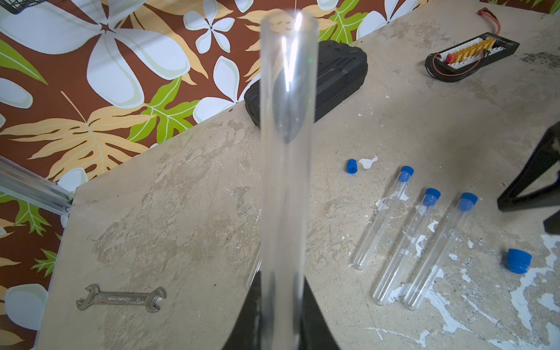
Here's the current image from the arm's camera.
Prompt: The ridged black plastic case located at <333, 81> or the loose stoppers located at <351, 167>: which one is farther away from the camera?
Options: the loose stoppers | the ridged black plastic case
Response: the ridged black plastic case

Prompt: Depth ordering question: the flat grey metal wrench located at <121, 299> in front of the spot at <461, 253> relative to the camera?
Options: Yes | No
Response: No

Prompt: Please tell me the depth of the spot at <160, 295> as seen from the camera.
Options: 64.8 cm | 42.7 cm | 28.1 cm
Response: 28.1 cm

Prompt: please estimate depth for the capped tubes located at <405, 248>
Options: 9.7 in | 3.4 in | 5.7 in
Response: 9.7 in

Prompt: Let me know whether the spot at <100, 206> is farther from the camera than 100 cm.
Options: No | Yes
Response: No

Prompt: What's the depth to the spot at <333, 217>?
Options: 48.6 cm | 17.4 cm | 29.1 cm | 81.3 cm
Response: 29.1 cm

